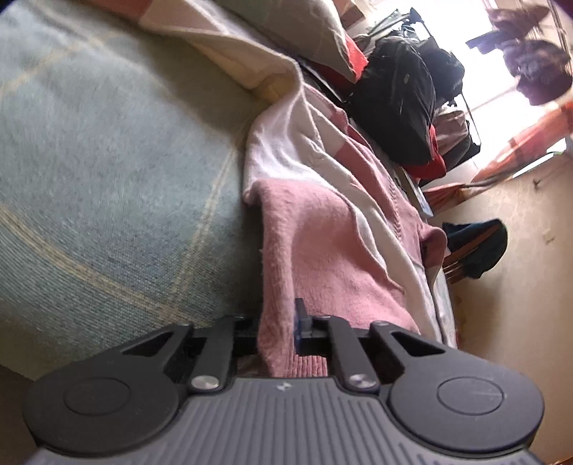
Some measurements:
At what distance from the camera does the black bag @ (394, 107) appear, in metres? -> 0.597 metres
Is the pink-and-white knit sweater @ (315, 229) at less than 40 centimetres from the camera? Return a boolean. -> true
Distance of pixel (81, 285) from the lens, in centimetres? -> 8.4 centimetres
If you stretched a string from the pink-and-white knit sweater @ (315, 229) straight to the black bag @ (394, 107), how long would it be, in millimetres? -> 603 millimetres
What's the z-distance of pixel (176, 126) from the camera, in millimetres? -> 158 millimetres
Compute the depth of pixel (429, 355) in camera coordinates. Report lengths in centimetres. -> 7.1 centimetres
